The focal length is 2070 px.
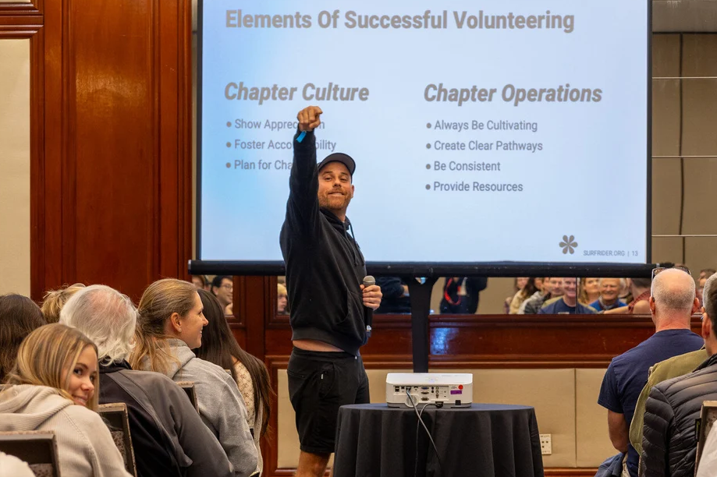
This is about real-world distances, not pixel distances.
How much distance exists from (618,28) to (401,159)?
1236 mm

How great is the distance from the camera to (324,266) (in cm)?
821

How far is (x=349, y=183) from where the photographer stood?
8.68 metres

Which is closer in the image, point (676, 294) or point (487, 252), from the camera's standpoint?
point (676, 294)

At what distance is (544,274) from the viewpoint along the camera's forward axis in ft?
32.2

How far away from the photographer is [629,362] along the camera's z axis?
271 inches

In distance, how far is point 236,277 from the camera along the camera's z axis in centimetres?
1135

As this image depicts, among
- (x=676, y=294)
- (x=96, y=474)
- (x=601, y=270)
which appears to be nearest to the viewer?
(x=96, y=474)

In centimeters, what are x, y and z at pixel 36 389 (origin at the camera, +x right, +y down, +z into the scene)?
(-66, 31, 424)

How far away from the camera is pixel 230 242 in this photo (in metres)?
10.0

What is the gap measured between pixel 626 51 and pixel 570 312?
1.80 meters

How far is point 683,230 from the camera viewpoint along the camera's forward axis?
1136 centimetres

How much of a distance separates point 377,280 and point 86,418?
685cm

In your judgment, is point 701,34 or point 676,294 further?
point 701,34

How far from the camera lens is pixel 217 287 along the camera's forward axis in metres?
11.3

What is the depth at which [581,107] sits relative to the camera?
1006 centimetres

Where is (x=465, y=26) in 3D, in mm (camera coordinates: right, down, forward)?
(526, -1043, 10181)

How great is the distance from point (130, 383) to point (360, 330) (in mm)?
3070

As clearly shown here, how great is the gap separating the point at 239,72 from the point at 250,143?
361 millimetres

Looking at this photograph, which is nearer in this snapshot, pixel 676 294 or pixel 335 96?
pixel 676 294

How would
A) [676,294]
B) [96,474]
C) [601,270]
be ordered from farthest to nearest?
[601,270], [676,294], [96,474]

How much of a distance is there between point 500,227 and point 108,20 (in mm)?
2726

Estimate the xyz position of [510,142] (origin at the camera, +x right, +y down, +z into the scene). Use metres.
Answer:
(0.74, -0.47, 10.06)
